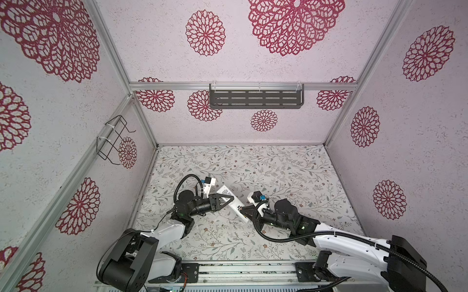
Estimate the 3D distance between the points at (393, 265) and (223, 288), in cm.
57.3
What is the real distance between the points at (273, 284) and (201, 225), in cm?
39.9
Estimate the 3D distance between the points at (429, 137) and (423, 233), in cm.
34.5
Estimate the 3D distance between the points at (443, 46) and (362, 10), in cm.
31.7
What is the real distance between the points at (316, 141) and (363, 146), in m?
0.347
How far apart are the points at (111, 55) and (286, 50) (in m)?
0.790
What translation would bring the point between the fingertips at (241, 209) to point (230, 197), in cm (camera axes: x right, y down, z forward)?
-4.6, -4.6, 1.2
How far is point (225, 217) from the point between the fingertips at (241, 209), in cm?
20.1
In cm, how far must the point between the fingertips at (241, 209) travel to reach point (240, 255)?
22.6
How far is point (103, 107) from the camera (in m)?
0.781
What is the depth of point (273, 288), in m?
0.720
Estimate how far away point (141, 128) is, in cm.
112.6
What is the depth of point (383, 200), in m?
0.825
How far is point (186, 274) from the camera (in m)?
0.744
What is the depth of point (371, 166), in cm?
89.2
